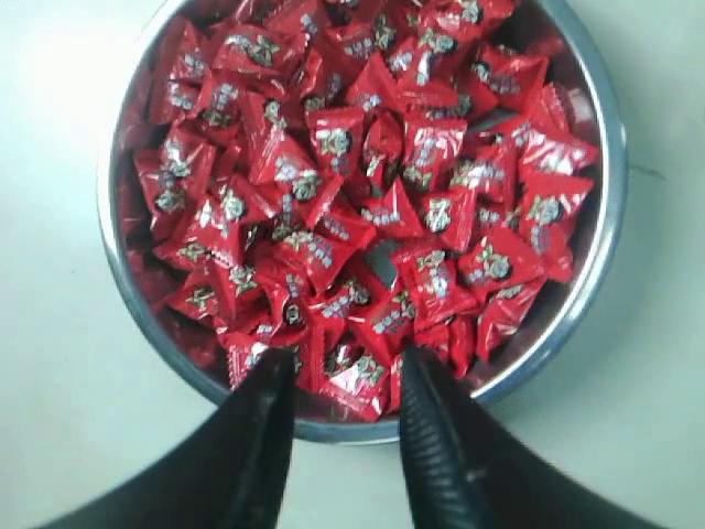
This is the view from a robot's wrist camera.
Q: Would the hand remain short of the candies seen at 362,189 following a 7 cm forward move along its axis? Return a boolean.
A: True
Q: How far is the bowl seen at 609,220 beyond where the jaws currently end, along the gripper axis, in centimetres? Round it.
A: 9 cm.
Q: sideways offset the bowl seen at 609,220 vs gripper
(Unit: centimetres) Round it.
A: Right: 10 cm.
